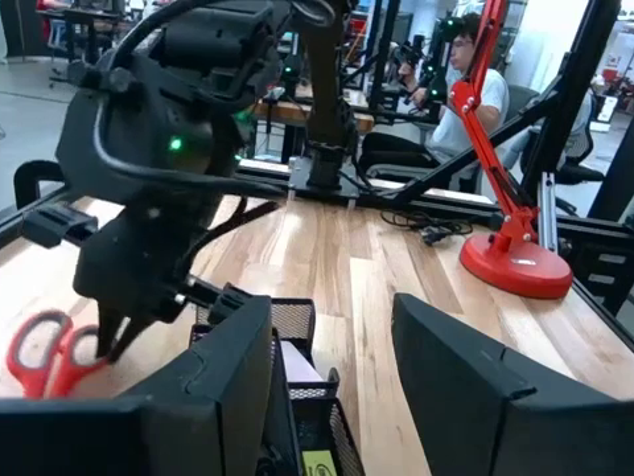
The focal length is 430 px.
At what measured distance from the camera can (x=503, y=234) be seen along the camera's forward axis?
2.003 feet

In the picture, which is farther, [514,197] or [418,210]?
[418,210]

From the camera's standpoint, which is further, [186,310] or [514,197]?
[514,197]

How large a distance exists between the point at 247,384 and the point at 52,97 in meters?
5.578

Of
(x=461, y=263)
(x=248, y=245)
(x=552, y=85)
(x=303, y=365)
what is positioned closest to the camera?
(x=303, y=365)

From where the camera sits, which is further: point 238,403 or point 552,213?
point 552,213

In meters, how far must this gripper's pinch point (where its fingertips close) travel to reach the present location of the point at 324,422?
0.223

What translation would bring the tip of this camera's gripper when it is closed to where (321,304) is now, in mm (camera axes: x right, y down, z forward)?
(-1, 54, 368)

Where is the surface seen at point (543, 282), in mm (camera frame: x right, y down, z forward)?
(294, 58, 564)

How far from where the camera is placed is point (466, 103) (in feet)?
2.125

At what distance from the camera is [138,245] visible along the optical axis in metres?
0.254

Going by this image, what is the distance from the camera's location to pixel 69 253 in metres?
0.490

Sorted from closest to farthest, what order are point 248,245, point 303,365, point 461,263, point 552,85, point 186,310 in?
point 303,365 < point 186,310 < point 248,245 < point 461,263 < point 552,85

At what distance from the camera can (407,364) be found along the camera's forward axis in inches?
3.74

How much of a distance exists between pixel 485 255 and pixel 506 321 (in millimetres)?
126

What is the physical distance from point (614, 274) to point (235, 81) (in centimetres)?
83.5

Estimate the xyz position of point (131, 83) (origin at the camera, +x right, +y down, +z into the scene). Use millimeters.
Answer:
(-93, -77, 210)

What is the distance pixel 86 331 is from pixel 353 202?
0.492 metres

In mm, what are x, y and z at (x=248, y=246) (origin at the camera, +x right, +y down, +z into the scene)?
(-92, 12, 573)

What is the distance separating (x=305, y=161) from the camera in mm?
870

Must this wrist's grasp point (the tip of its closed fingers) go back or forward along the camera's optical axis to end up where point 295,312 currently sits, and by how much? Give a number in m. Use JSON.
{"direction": "forward", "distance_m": 0.221}

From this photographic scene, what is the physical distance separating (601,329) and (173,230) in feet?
1.679

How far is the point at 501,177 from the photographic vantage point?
619 mm

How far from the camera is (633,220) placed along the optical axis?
32.16 inches

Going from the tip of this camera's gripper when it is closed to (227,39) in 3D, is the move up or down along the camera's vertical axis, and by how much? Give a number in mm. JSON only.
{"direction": "up", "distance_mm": 134}

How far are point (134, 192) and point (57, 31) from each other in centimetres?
604.2

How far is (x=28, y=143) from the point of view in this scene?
3.322m
